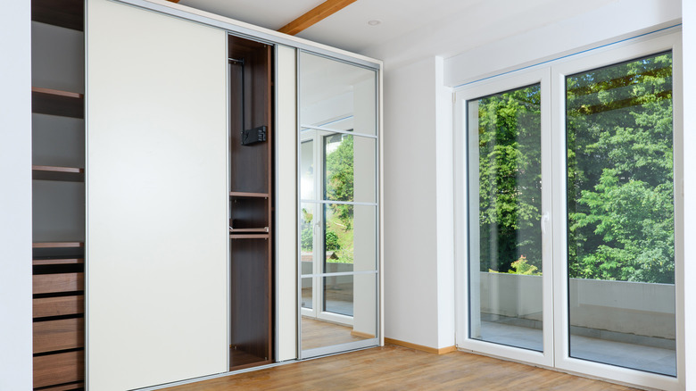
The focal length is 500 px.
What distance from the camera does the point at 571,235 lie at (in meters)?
3.47

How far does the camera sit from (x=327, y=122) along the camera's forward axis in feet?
13.5

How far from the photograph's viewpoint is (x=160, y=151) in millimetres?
3283

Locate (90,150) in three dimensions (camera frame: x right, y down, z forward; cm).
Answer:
(-156, -27, 302)

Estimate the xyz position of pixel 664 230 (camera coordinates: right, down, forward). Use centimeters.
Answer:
(192, 21, 302)

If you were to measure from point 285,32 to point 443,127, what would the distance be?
5.06 feet

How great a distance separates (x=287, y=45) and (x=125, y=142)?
148 centimetres

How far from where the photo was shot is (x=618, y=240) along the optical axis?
10.6 feet

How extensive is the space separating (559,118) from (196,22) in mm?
2634

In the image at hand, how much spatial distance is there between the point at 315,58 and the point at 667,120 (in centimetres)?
255

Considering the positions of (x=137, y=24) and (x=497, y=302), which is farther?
(x=497, y=302)

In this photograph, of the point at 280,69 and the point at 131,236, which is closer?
the point at 131,236

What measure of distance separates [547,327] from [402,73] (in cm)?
242

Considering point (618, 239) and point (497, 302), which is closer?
point (618, 239)

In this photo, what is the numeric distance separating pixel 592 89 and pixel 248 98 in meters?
2.58

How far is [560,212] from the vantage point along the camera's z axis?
138 inches

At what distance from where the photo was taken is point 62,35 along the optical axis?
353 centimetres

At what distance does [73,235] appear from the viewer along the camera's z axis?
3463mm

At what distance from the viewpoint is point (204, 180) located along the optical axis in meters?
3.47

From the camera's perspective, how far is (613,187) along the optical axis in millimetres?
3268

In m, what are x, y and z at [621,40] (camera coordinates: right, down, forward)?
(1.75, -0.99, 3.19)
